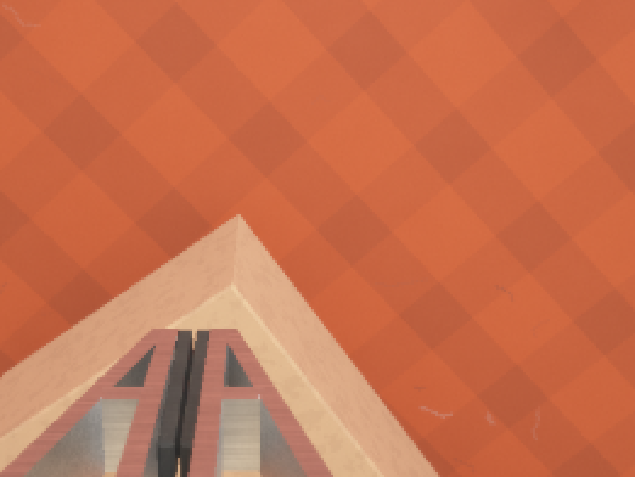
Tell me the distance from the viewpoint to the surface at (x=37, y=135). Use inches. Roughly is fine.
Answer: 8 inches.
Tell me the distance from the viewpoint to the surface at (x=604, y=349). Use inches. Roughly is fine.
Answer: 10 inches.
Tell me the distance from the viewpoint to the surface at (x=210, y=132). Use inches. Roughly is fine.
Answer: 8 inches.
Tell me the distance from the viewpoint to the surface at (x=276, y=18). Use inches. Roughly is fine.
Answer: 8 inches.
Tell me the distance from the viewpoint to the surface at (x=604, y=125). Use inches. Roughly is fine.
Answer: 9 inches.
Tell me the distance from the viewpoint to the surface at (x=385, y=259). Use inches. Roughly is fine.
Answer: 9 inches.
